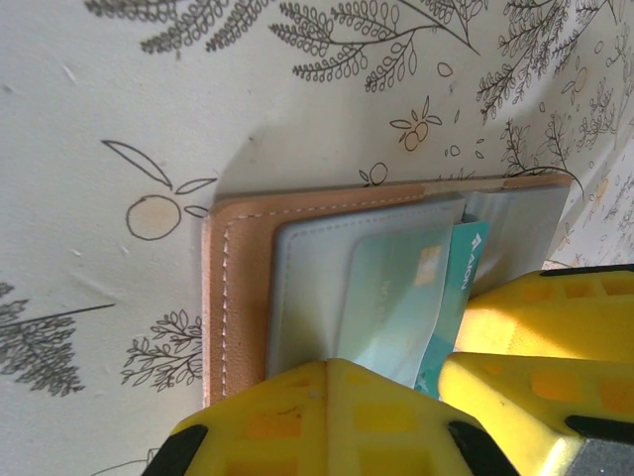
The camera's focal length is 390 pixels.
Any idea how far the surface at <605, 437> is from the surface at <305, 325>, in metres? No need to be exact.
Looks like 0.06 metres.
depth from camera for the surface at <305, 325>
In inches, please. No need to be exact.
Approximately 3 inches.
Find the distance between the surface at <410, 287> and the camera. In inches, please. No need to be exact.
I'd estimate 4 inches.
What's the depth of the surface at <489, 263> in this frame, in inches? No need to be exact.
About 5 inches from the camera.
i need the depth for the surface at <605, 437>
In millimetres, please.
I'd say 77 millimetres.
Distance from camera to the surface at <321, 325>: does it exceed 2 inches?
yes
